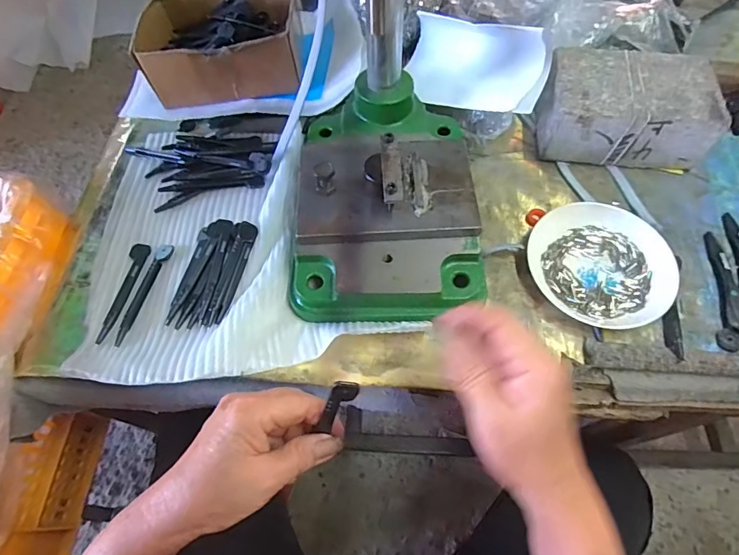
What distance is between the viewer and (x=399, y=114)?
44.0 cm

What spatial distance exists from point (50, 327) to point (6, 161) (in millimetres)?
1037

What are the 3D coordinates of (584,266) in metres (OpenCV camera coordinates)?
(0.188, -0.010, 0.393)

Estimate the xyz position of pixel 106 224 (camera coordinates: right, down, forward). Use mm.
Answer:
(-250, -51, 428)

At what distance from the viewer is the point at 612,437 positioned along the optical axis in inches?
18.47

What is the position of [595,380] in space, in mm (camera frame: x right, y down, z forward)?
(176, 80, 354)

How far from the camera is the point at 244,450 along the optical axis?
260 millimetres

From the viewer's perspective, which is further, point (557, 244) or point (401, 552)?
point (401, 552)

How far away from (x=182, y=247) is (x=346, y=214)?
0.536 ft

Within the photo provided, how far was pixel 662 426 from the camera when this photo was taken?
1.496ft

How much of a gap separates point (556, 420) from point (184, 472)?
0.210 metres

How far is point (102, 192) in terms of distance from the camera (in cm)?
44.5

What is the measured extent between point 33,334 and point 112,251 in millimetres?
93

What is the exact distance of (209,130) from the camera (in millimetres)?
482

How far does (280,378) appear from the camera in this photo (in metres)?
0.352

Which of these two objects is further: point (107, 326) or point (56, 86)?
point (56, 86)

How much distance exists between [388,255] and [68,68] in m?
1.325

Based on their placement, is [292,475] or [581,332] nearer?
[292,475]

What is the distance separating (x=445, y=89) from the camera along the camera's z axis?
0.473 m

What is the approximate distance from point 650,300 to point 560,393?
18.3 cm

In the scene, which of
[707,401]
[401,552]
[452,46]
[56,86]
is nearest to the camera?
[707,401]

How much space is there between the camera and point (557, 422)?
9.63 inches

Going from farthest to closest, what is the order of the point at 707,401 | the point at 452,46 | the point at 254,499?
the point at 452,46 → the point at 707,401 → the point at 254,499
